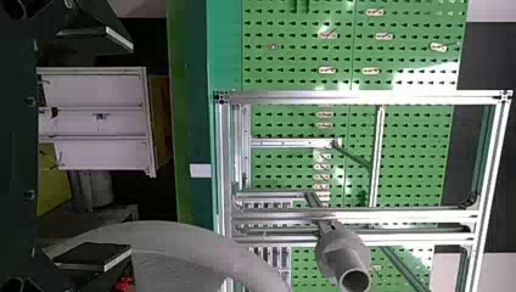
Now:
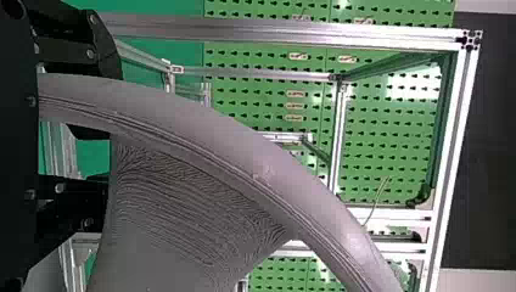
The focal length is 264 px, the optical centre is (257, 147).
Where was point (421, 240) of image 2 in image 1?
[470, 230]
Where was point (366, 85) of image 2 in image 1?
hidden
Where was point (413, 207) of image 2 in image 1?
[463, 208]
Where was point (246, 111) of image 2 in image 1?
[281, 121]
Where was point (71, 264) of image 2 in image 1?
hidden
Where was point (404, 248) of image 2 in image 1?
[457, 237]
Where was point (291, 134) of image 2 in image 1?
[322, 140]
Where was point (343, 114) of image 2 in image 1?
[382, 128]
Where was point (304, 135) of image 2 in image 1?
[335, 140]
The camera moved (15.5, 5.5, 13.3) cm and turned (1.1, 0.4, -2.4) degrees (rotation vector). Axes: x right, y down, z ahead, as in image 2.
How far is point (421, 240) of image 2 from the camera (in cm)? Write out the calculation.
Same point in image 1: (470, 230)
Lens distortion: small
Corrected for the turn = (470, 230) rotated by (-1.1, -0.4, 2.4) degrees = (465, 244)
Disparity in x = 465 − 421 = 44 px
Pixels from centre = 465 − 257 = 208 px
Depth = (focal length × move right − pixels from centre × move ahead) ÷ disparity = (264 × 15.5 − 208 × 13.3) ÷ 44 = (4092 − 2766.4) ÷ 44 = 1325.6 ÷ 44 = 30.1 cm
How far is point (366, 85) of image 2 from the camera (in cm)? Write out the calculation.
Same point in image 1: hidden, so can't triangulate
Depth ≈ 108.8 cm
